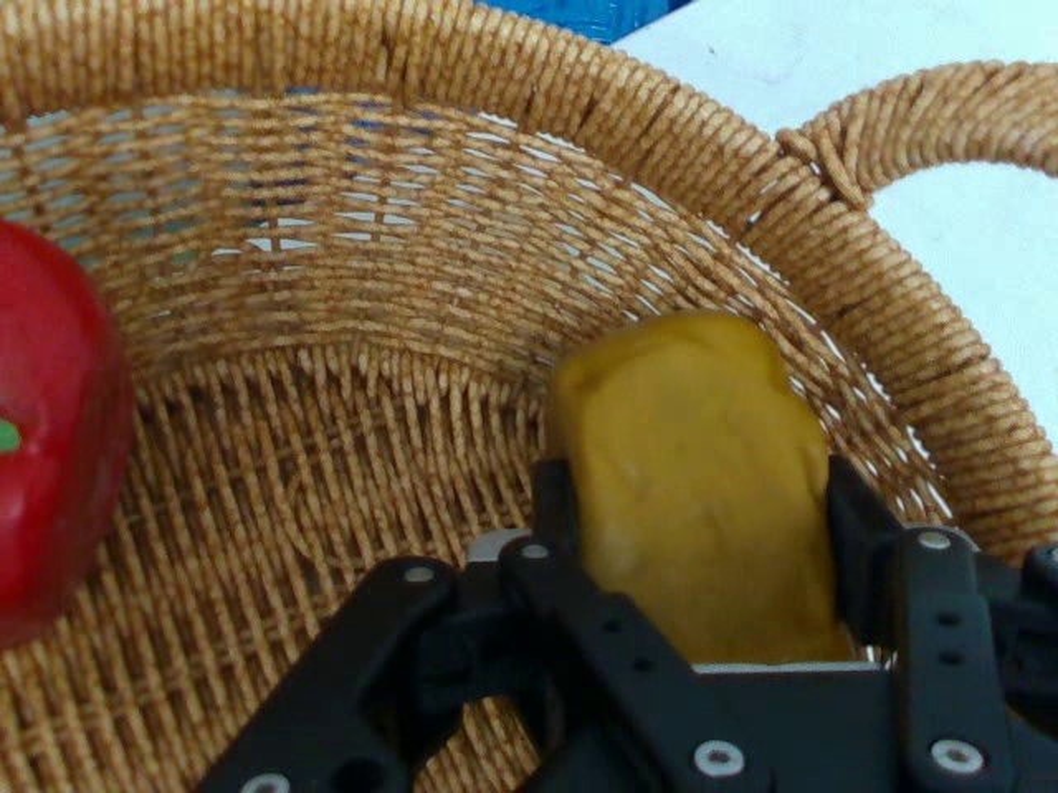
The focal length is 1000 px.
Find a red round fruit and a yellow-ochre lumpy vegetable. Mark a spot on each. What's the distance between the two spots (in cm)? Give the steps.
Red round fruit: at (50, 465), depth ≈ 15.7 cm
Yellow-ochre lumpy vegetable: at (703, 479), depth ≈ 17.5 cm
Difference in the image plane ≈ 10.5 cm
Depth difference = 17.5 − 15.7 = 1.8 cm
Distance = √(difference in the image plane² + depth difference²) = √(10.5² + 1.8²) = 10.7 cm
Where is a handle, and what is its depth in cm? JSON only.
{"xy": [926, 124], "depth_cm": 17.5}
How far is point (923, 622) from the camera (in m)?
0.118
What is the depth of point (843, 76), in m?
0.340
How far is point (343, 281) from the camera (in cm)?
23.1
